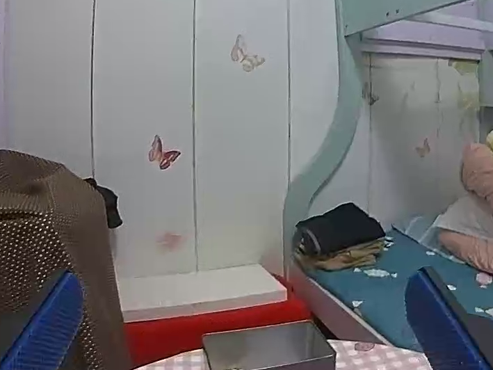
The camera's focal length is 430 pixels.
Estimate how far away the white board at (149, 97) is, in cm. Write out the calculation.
Actual size ~ 39.7 cm
Edges: (93, 97), (192, 97)
Size in pixels = 192 - 93 = 99 px
Depth = focal length * actual size / size in pixels = 430 * 39.7 / 99 = 172.4 cm
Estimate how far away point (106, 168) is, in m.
1.629
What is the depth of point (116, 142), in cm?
163.2
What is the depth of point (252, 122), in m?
1.785
